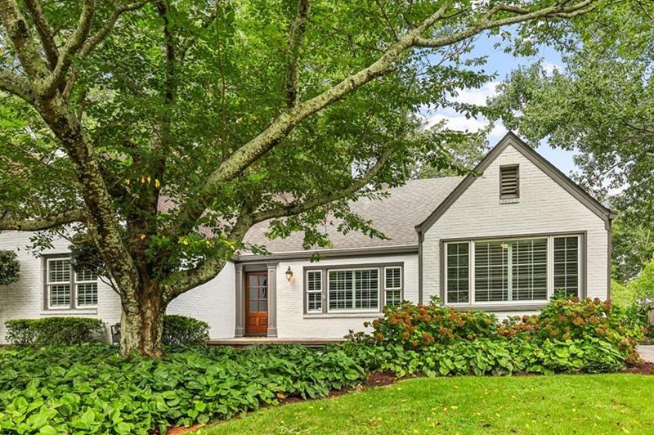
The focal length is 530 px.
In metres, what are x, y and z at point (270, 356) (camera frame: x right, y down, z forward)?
(-0.88, 2.14, 8.03)

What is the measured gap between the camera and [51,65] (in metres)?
5.84

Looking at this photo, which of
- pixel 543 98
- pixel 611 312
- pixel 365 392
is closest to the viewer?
pixel 365 392

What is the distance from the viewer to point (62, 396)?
5.30m

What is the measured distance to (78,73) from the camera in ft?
20.7

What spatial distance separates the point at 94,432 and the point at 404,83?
292 inches

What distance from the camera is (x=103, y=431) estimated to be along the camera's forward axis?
4.91 metres

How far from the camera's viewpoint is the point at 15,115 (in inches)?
294

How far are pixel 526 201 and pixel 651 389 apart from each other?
249 inches

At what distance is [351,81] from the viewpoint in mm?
7143

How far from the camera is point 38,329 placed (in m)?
13.7

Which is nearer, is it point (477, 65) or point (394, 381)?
point (394, 381)

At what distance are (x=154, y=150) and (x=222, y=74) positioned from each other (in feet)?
6.15

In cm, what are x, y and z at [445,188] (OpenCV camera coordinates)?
(371, -91, 1695)

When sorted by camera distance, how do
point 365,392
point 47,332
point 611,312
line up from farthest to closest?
1. point 47,332
2. point 611,312
3. point 365,392

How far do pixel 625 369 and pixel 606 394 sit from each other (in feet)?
7.02

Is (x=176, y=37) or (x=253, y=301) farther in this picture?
(x=253, y=301)

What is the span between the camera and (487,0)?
31.4 ft

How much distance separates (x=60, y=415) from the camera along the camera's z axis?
4.87 meters

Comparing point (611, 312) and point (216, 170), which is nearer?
point (216, 170)

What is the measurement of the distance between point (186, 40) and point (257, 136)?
77.8 inches

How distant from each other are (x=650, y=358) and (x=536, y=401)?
5230mm

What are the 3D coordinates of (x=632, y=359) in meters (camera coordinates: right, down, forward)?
(4.96, 2.32, 8.88)
